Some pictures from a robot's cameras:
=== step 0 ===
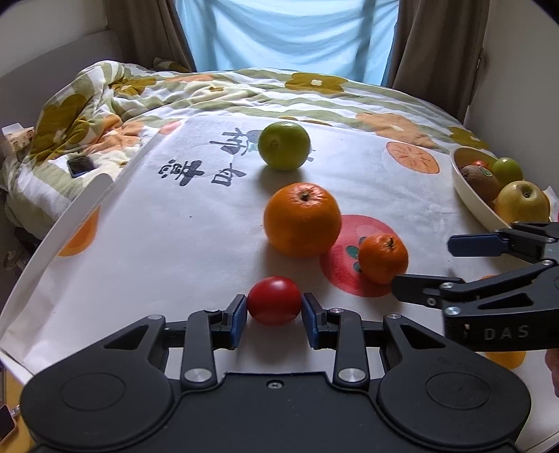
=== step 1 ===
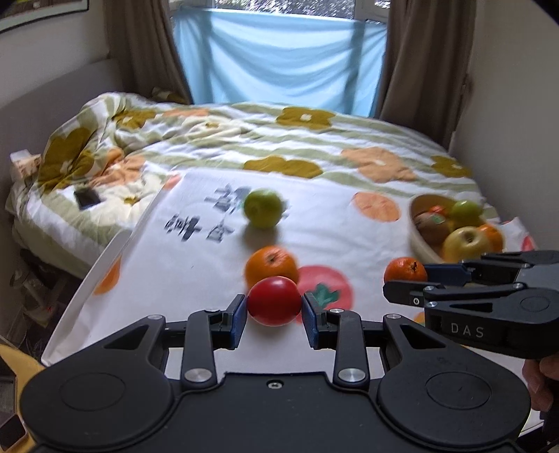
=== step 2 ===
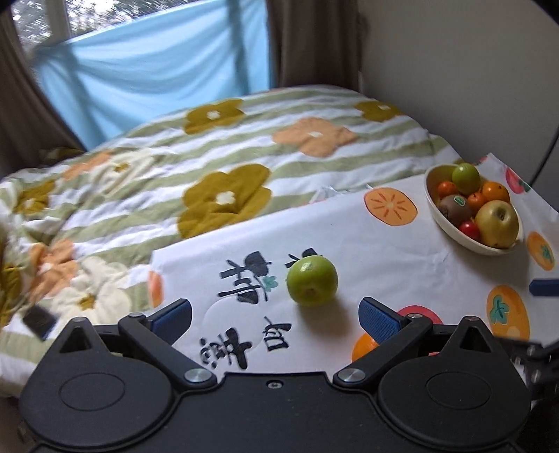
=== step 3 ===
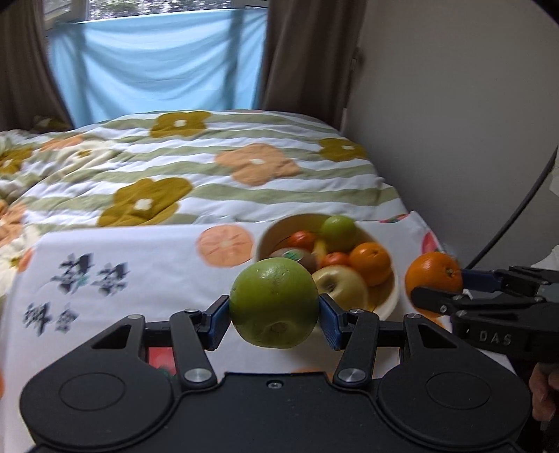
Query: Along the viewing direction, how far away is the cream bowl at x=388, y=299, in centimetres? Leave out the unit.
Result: 30.3
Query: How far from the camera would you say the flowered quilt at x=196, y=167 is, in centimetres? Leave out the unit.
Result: 79.1
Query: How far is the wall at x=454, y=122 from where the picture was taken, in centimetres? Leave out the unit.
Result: 67.9
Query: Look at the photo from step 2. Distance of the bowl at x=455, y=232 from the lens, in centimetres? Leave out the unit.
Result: 28.1
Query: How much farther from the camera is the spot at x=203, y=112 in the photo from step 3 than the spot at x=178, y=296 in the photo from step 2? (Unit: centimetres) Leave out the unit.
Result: 78.2
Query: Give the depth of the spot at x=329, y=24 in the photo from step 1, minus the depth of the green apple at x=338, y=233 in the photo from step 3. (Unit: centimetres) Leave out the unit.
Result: 73.0
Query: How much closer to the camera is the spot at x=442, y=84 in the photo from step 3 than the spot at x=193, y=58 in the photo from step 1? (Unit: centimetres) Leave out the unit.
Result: 61.0
